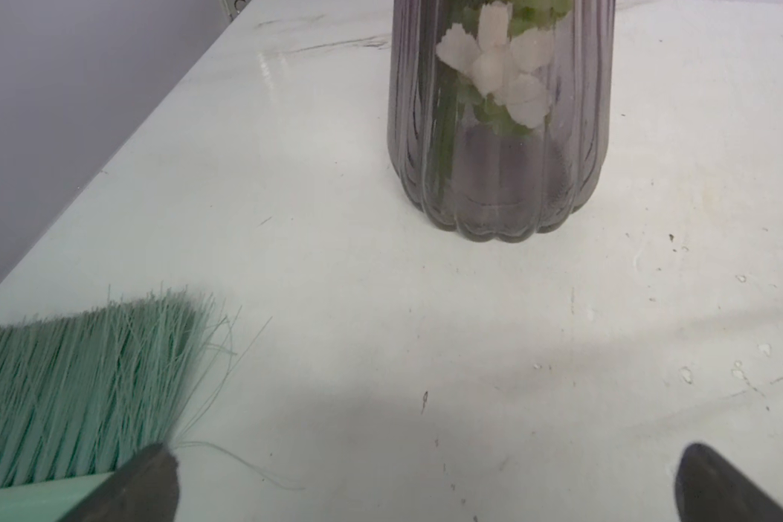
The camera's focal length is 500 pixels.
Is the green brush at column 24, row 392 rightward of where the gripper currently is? No
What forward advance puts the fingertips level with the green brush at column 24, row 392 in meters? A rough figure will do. Approximately 0.07 metres
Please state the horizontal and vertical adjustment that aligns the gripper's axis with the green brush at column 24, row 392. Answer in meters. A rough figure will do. Left: 0.15 metres and down: 0.06 metres
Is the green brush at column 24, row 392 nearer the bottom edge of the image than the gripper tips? No
